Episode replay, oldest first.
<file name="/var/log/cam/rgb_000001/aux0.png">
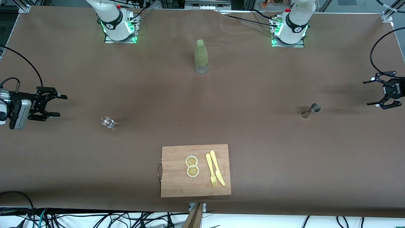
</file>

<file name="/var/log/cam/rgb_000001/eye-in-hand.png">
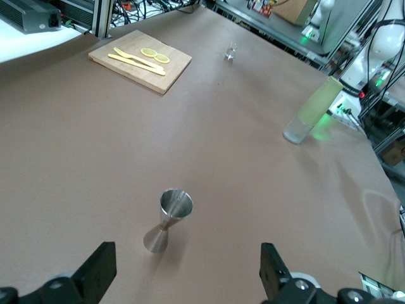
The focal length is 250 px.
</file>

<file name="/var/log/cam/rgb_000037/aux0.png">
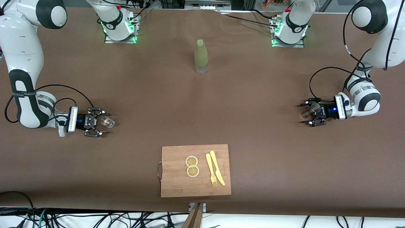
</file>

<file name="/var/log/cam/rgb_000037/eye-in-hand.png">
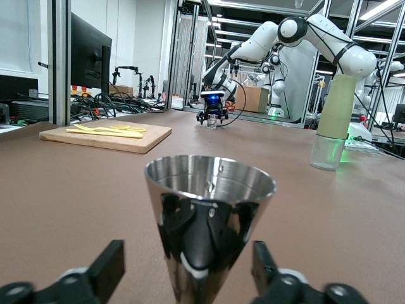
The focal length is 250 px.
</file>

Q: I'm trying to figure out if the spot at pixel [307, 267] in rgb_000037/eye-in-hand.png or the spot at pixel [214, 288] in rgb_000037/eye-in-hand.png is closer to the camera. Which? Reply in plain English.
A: Of the spot at pixel [307, 267] in rgb_000037/eye-in-hand.png and the spot at pixel [214, 288] in rgb_000037/eye-in-hand.png, nearest the camera position is the spot at pixel [214, 288] in rgb_000037/eye-in-hand.png.
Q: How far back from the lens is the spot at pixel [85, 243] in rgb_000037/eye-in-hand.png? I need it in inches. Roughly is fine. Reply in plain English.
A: The range from the camera to the spot at pixel [85, 243] in rgb_000037/eye-in-hand.png is 9 in.
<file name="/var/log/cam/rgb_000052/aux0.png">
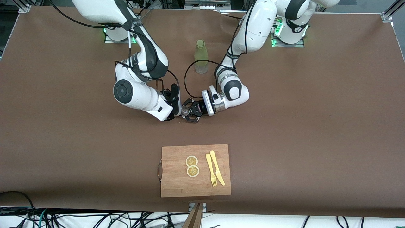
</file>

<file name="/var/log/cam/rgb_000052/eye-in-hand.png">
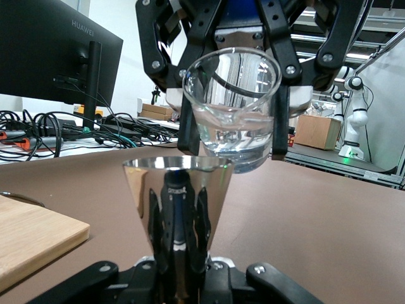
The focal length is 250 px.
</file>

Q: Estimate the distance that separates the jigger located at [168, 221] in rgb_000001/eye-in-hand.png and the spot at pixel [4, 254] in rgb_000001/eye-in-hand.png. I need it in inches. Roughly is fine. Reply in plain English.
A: Measured point to point, the jigger located at [168, 221] in rgb_000001/eye-in-hand.png and the spot at pixel [4, 254] in rgb_000001/eye-in-hand.png are 8 in apart.
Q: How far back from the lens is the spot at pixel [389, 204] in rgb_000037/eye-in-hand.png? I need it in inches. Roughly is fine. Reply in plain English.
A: The spot at pixel [389, 204] in rgb_000037/eye-in-hand.png lies at roughly 17 in from the camera.
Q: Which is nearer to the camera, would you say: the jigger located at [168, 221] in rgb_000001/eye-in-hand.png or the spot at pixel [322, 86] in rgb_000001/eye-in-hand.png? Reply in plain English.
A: In the depth comparison of the jigger located at [168, 221] in rgb_000001/eye-in-hand.png and the spot at pixel [322, 86] in rgb_000001/eye-in-hand.png, the closer one is the jigger located at [168, 221] in rgb_000001/eye-in-hand.png.
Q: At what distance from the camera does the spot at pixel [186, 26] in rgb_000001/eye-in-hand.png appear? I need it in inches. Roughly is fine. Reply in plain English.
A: The spot at pixel [186, 26] in rgb_000001/eye-in-hand.png is at a depth of 50 in.
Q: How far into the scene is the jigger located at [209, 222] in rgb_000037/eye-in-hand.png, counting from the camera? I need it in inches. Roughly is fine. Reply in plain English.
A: The jigger located at [209, 222] in rgb_000037/eye-in-hand.png lies at roughly 3 in from the camera.
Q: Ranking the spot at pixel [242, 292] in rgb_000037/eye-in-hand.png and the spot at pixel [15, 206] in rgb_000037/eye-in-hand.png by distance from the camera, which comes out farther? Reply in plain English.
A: Checking the spot at pixel [242, 292] in rgb_000037/eye-in-hand.png against the spot at pixel [15, 206] in rgb_000037/eye-in-hand.png, the farther from the camera turns out to be the spot at pixel [15, 206] in rgb_000037/eye-in-hand.png.
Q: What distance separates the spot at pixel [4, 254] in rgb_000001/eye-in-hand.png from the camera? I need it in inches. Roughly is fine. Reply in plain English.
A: The z-distance from the camera to the spot at pixel [4, 254] in rgb_000001/eye-in-hand.png is 12 in.
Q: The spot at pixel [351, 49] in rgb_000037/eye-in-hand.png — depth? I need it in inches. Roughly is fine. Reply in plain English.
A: The range from the camera to the spot at pixel [351, 49] in rgb_000037/eye-in-hand.png is 38 in.
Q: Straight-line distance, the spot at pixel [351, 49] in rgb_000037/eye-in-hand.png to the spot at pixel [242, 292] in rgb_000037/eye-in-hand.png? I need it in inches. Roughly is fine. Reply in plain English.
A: The real-world distance between the spot at pixel [351, 49] in rgb_000037/eye-in-hand.png and the spot at pixel [242, 292] in rgb_000037/eye-in-hand.png is approximately 42 in.
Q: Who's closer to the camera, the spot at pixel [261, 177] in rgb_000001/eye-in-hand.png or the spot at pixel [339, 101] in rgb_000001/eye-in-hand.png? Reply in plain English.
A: Comparing the spot at pixel [261, 177] in rgb_000001/eye-in-hand.png and the spot at pixel [339, 101] in rgb_000001/eye-in-hand.png, the smaller distance from the camera belongs to the spot at pixel [261, 177] in rgb_000001/eye-in-hand.png.
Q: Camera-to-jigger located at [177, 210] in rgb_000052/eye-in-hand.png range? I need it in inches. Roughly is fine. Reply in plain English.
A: The camera sees the jigger located at [177, 210] in rgb_000052/eye-in-hand.png at a depth of 3 in.
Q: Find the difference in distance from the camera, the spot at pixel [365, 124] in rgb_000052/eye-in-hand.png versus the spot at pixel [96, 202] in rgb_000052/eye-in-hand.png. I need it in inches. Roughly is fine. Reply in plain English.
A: The spot at pixel [365, 124] in rgb_000052/eye-in-hand.png sits deeper in the scene than the spot at pixel [96, 202] in rgb_000052/eye-in-hand.png, by 70 in.
